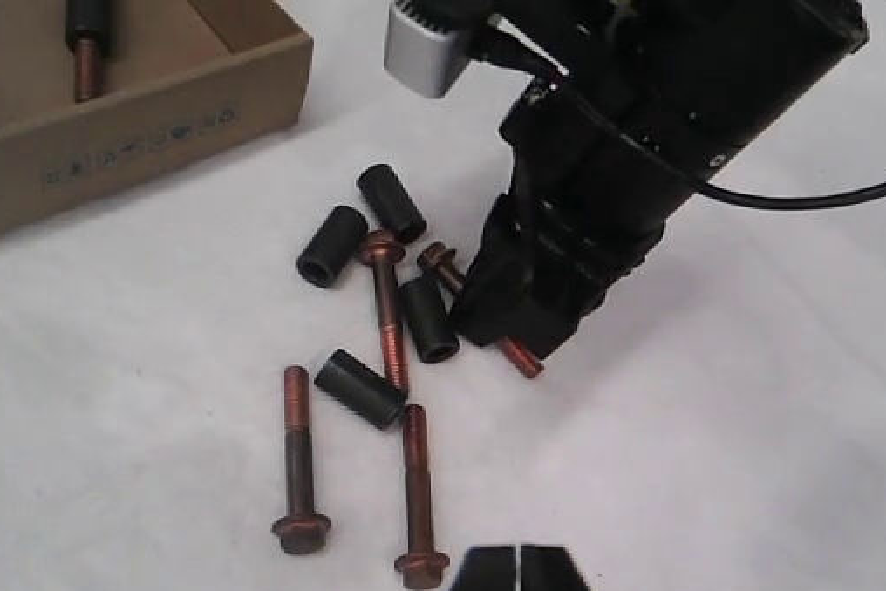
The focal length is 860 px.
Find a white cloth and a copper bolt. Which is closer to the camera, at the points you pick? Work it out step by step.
White cloth: pixel (792, 454), depth ≈ 40.2 cm
Copper bolt: pixel (424, 565), depth ≈ 29.9 cm
Compare the depths: 29.9 < 40.2
Closer to the camera: copper bolt
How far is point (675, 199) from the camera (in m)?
0.289
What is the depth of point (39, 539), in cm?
27.4
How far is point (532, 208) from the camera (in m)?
0.293
